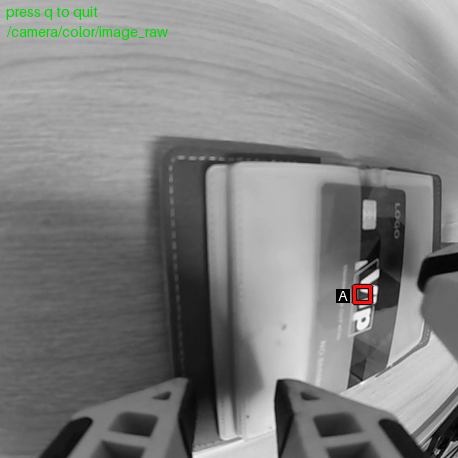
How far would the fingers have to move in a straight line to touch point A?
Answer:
around 6.2 cm
